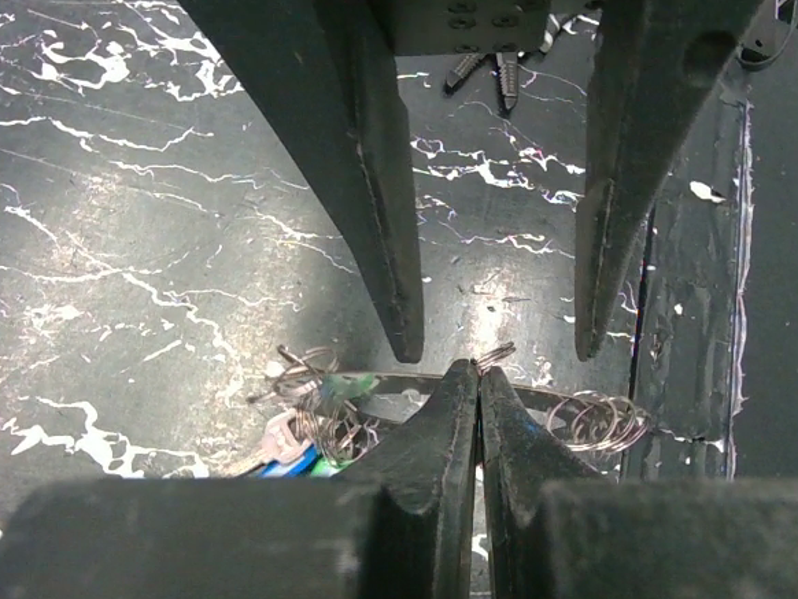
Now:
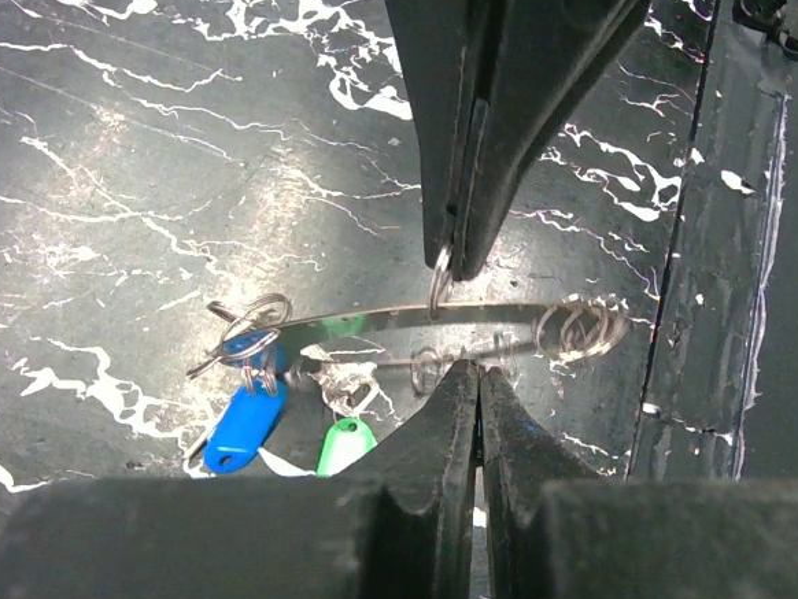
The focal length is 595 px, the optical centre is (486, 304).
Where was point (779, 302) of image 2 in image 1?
[759, 305]
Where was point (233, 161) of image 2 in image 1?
[209, 212]
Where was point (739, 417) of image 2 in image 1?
[728, 423]
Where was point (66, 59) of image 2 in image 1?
[45, 130]
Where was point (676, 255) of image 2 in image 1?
[651, 268]
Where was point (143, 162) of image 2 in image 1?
[122, 221]
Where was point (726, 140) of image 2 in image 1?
[692, 152]
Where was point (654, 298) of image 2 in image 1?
[632, 311]
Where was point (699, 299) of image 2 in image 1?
[678, 309]
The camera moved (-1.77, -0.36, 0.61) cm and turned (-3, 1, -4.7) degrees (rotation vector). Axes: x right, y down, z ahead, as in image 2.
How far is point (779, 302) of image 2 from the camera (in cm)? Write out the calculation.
Match in image 1: (759, 305)
Lens distortion: small
Corrected for the turn = (759, 305) rotated by (3, -1, 4.7) degrees = (747, 296)
Parallax in x = 747 − 779 = -32 px
Pixels from centre = 747 − 486 = 261 px
Depth = (focal length × move right − pixels from centre × move ahead) / parallax = (595 × (-1.77) − 261 × 0.61) / (-32) = (-1053.15 − 159.21) / (-32) = -1212.36 / (-32) = 37.9 cm
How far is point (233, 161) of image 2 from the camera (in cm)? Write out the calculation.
Match in image 1: (209, 212)
Lens distortion: small
Corrected for the turn = (209, 212) rotated by (3, -1, 4.7) degrees = (203, 156)
Parallax in x = 203 − 233 = -30 px
Pixels from centre = 203 − 486 = -283 px
Depth = (focal length × move right − pixels from centre × move ahead) / parallax = (595 × (-1.77) − (-283) × 0.61) / (-30) = (-1053.15 − (-172.63)) / (-30) = -880.52 / (-30) = 29.4 cm
